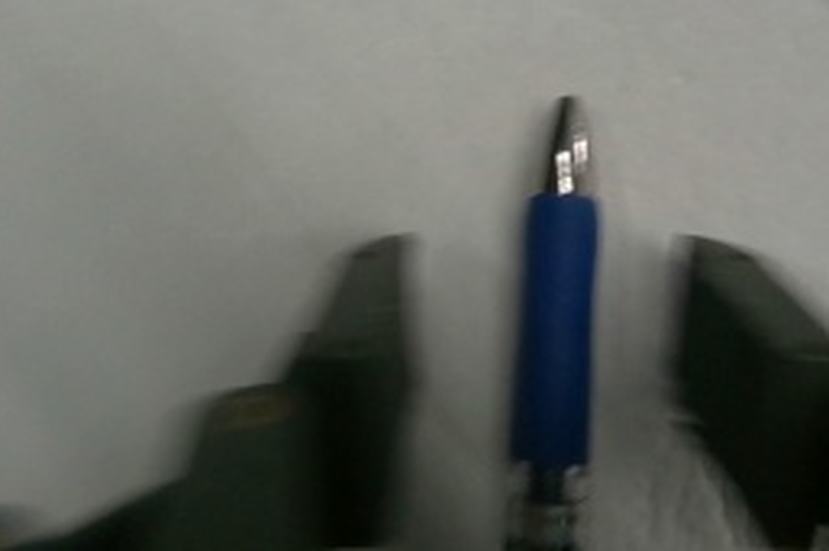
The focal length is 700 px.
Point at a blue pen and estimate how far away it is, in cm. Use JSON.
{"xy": [546, 494], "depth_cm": 10.2}
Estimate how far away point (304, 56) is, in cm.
11.7
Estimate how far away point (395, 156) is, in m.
0.115
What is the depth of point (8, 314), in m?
0.113
